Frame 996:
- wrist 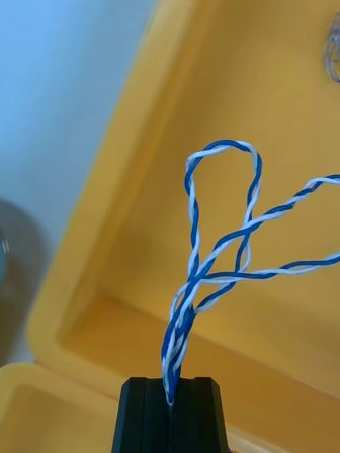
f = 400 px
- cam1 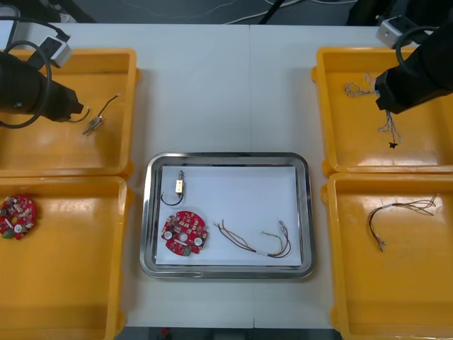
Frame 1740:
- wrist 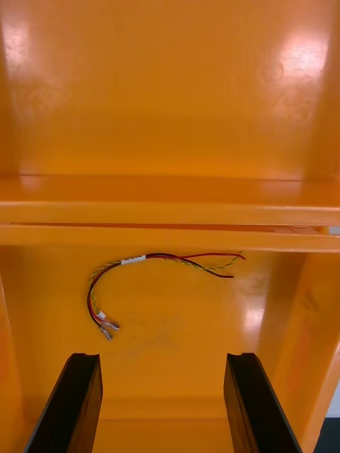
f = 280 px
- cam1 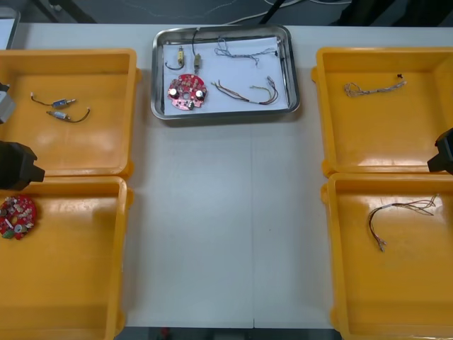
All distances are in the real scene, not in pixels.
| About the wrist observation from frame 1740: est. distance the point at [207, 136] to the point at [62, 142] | 120 mm |
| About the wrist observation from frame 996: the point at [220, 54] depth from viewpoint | 232 mm |
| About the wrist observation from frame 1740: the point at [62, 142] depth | 229 mm |
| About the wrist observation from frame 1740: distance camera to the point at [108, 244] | 194 mm |
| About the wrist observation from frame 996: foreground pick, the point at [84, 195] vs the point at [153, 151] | The point at [84, 195] |
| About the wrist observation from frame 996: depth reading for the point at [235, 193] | 256 mm |
